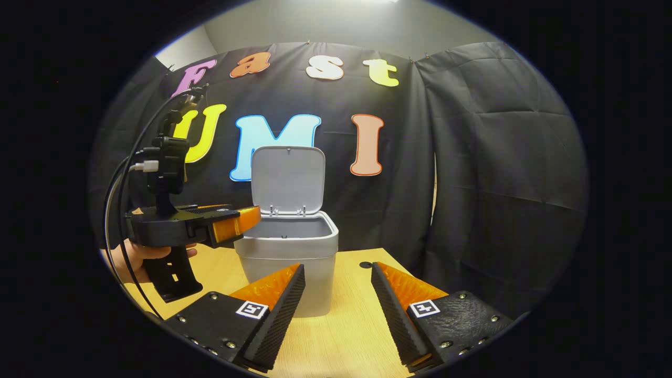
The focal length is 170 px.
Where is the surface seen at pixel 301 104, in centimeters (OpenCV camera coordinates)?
(-14.8, -41.5, 58.0)

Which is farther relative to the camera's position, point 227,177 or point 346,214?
point 346,214

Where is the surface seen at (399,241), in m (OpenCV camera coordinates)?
(0.315, 0.274, 0.787)

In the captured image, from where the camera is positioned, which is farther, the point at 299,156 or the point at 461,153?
the point at 461,153

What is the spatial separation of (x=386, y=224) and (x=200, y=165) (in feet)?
3.027

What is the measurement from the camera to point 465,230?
0.535 metres

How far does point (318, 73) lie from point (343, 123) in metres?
0.325

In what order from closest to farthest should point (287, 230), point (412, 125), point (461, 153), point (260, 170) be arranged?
point (260, 170)
point (287, 230)
point (461, 153)
point (412, 125)

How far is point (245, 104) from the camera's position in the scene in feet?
1.744

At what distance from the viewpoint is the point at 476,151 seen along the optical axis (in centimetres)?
47.1

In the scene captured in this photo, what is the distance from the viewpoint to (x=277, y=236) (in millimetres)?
421

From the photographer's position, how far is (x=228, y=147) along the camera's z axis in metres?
0.543

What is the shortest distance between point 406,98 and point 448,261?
0.923m

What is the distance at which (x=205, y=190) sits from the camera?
1.796ft

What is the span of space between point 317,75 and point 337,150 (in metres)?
0.436

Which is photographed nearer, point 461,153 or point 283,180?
point 283,180

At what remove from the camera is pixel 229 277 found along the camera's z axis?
42.5cm

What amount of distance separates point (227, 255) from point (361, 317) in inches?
24.08

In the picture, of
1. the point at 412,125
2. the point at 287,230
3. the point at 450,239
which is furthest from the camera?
the point at 412,125

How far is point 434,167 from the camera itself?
678mm

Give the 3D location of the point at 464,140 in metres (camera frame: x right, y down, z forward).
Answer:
(0.524, -0.249, 0.512)

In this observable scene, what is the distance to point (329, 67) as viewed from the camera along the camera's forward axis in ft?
1.927

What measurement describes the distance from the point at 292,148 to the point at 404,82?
2.555 ft
